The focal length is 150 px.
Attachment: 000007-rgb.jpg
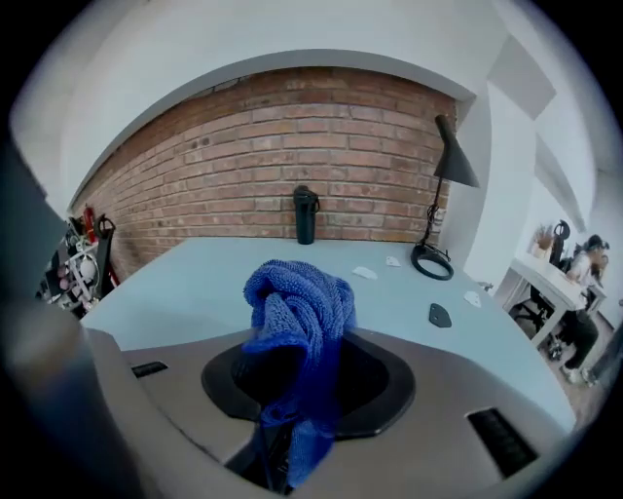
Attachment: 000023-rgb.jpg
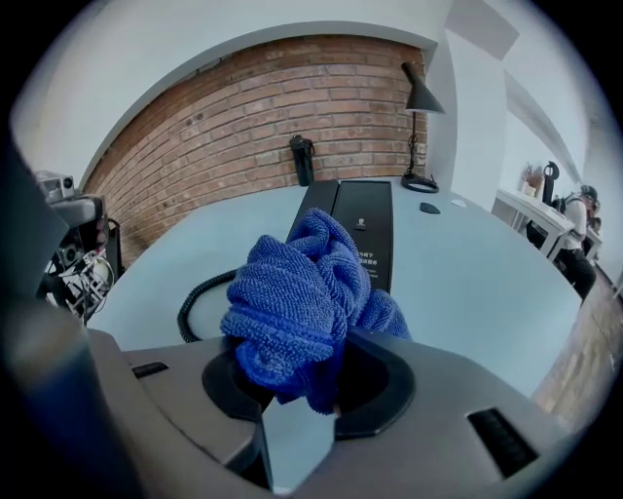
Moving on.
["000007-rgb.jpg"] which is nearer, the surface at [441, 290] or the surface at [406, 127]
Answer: It looks like the surface at [441, 290] is nearer.
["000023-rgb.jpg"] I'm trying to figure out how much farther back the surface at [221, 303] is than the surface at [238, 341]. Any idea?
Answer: My estimate is 4.3 inches.
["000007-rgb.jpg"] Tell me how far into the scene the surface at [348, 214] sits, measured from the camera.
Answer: The surface at [348, 214] sits about 22.6 inches away.
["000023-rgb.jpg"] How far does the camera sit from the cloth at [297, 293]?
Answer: Maybe 2.7 inches.
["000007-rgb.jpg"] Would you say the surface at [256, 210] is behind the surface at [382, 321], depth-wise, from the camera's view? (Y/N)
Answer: Y.
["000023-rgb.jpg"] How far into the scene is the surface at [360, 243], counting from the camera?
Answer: It's 5.8 inches away.
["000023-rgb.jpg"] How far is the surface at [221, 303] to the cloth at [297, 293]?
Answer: They're about 6.6 inches apart.
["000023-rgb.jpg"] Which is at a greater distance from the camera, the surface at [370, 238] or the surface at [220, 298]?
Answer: the surface at [220, 298]
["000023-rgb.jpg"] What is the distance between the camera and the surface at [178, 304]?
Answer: Roughly 7.4 inches.
